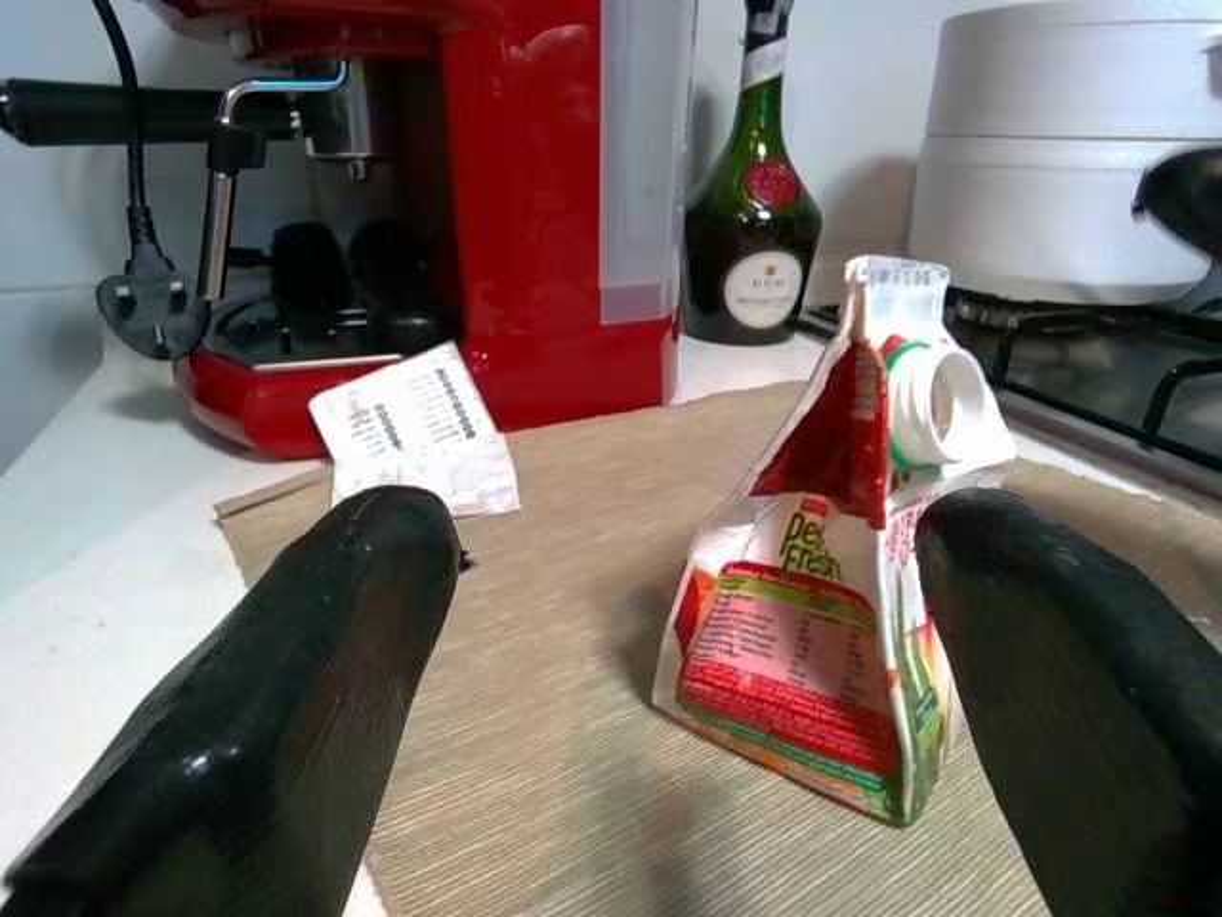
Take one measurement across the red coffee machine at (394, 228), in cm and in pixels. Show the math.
Actual size ≈ 22.8 cm
Opposite edges: (205, 228), (678, 228)
Size in the image = 678 - 205 = 473 px
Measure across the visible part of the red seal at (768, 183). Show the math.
Actual size ≈ 3.8 cm
Opposite edges: (745, 183), (799, 183)
Size in the image = 799 - 745 = 54 px
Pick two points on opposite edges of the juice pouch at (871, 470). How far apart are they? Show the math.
Actual size ≈ 13.0 cm
Opposite edges: (781, 771), (934, 266)
Size in the image = sqrt((934 - 781)^2 + (771 - 266)^2) = 528 px
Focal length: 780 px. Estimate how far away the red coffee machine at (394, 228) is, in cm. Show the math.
Distance from the camera = focal length * actual size / size in the image = 780 * 22.8 / 473 = 37.6 cm
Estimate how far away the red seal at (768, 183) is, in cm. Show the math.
Distance from the camera = focal length * actual size / size in the image = 780 * 3.8 / 54 = 54.9 cm
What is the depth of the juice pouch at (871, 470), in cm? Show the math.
Distance from the camera = focal length * actual size / size in the image = 780 * 13.0 / 528 = 19.2 cm
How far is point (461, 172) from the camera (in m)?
0.354
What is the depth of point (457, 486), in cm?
32.9
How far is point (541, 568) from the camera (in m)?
0.280
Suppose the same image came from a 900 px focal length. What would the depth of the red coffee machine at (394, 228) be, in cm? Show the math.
Distance from the camera = focal length * actual size / size in the image = 900 * 22.8 / 473 = 43.4 cm
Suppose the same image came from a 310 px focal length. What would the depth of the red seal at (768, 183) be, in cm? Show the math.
Distance from the camera = focal length * actual size / size in the image = 310 * 3.8 / 54 = 21.8 cm
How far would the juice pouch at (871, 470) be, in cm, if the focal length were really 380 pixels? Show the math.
Distance from the camera = focal length * actual size / size in the image = 380 * 13.0 / 528 = 9.4 cm
